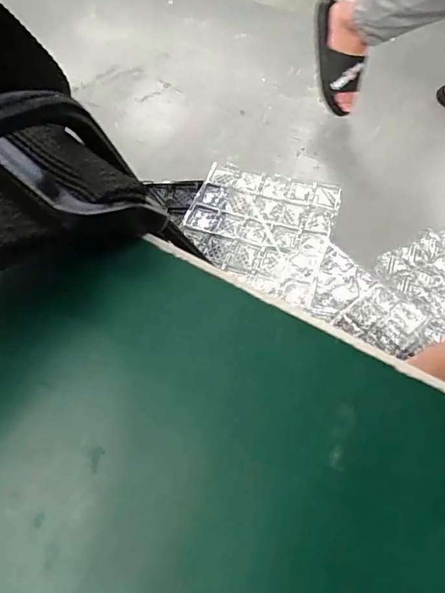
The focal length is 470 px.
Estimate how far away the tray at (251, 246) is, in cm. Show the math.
Endpoints: (185, 214), (324, 257)
Physical span ≈ 30.9 cm
Span in the image = √((324 − 185)² + (257 − 214)²) = 145 px
Distance = focal length × physical span ÷ span in the image = 470 × 30.9 ÷ 145 = 100.2 cm
